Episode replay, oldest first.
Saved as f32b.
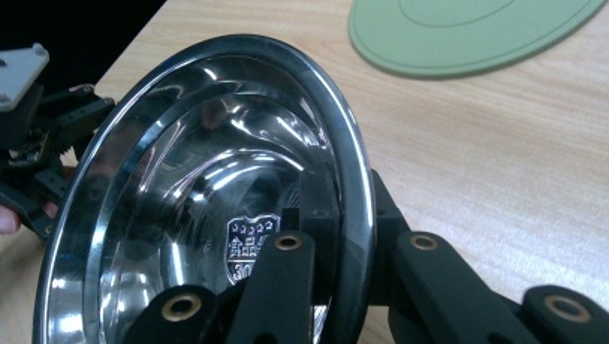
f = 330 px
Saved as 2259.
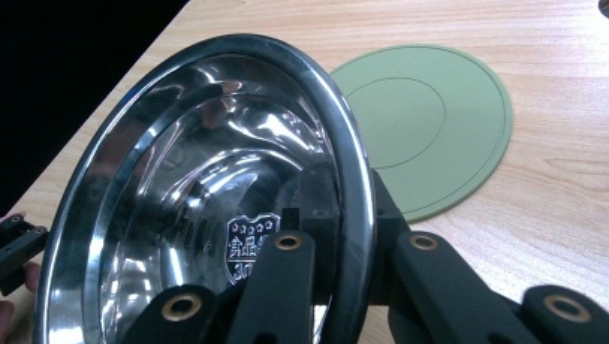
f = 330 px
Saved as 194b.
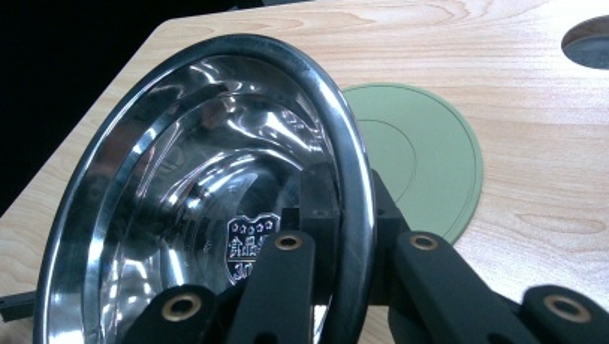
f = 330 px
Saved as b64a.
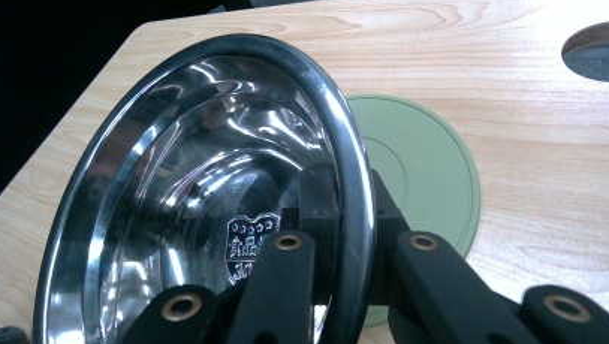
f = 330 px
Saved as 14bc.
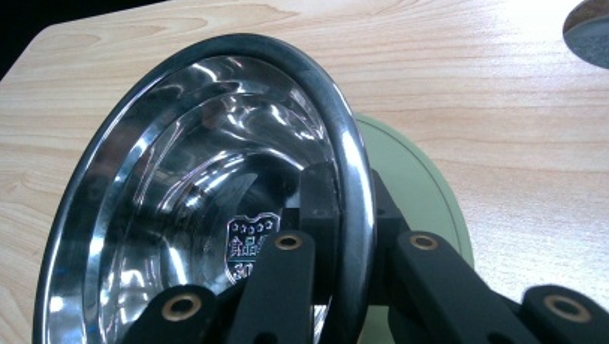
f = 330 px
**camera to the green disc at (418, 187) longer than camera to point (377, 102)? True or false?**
false

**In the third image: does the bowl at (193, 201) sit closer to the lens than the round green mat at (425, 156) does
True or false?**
true

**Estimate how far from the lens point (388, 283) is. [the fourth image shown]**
0.078 metres

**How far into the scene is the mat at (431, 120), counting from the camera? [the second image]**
0.220 metres

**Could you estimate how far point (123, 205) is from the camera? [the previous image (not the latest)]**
0.176 metres

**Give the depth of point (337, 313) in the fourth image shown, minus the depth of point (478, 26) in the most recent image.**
-0.092 metres

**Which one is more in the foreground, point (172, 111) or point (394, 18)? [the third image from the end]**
point (172, 111)

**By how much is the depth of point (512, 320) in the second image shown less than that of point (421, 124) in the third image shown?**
0.175 metres

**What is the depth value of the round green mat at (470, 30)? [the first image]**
0.195 metres

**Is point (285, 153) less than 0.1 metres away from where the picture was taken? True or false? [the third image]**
false

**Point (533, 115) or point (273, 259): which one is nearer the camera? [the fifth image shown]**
point (273, 259)

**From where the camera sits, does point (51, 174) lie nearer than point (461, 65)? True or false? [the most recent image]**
false

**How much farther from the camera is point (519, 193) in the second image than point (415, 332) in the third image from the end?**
0.113 metres

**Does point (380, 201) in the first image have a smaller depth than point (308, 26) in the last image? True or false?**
true

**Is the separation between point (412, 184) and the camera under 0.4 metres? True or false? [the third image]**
true

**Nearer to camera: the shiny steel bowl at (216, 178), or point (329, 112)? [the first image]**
point (329, 112)

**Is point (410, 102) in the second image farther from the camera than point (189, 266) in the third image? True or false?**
true

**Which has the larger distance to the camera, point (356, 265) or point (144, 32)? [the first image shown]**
point (144, 32)

